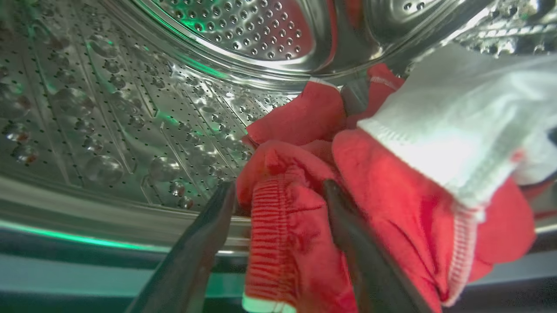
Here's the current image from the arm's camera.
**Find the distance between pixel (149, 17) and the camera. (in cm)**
27.0 centimetres, roughly.

